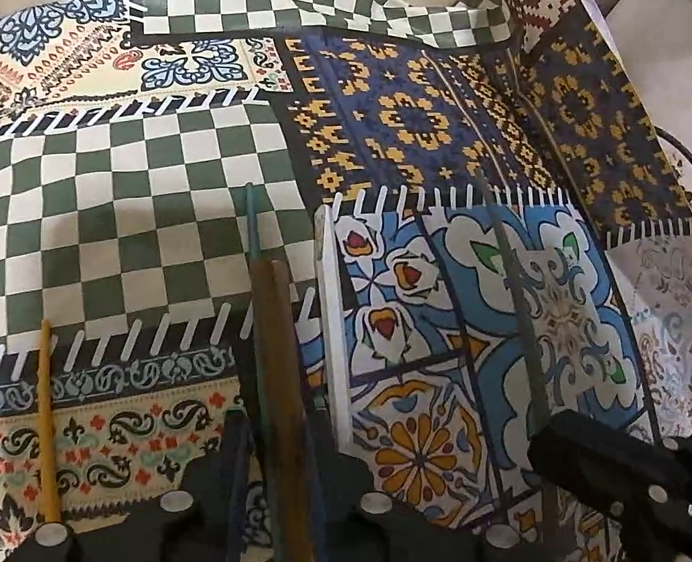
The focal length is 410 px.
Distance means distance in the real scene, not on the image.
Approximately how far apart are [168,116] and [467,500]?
19.8cm

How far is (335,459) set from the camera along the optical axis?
92 millimetres

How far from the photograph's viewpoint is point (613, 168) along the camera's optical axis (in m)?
0.207

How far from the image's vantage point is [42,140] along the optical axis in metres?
0.133

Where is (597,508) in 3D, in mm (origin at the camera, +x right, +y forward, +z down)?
(79, 92, 63)

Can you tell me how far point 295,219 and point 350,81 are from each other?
95 mm

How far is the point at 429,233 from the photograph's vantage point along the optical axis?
0.175 metres

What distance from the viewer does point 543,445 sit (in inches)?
4.51

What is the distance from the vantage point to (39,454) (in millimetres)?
95

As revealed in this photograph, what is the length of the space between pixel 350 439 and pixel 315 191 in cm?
9.6

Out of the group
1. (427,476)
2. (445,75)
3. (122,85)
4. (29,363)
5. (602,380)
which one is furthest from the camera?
(445,75)

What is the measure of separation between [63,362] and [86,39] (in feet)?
0.545

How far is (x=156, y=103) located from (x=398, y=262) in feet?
0.415

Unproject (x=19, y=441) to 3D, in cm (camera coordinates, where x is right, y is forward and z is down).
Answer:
(-10.3, 9.3, 5.0)

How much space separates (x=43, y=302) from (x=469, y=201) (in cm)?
18.6

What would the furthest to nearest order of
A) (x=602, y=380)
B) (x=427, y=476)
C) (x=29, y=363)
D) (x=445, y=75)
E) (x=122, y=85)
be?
(x=445, y=75) > (x=602, y=380) > (x=122, y=85) > (x=427, y=476) > (x=29, y=363)

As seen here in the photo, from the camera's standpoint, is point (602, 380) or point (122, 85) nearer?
point (122, 85)

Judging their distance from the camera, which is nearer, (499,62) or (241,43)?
(241,43)

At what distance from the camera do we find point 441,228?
0.178 metres

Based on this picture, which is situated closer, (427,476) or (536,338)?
(427,476)

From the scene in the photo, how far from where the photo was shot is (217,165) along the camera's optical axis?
0.506ft

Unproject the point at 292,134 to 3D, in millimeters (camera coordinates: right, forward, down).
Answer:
(-22, 172, -64)

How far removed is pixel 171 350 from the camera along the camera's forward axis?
0.400 ft
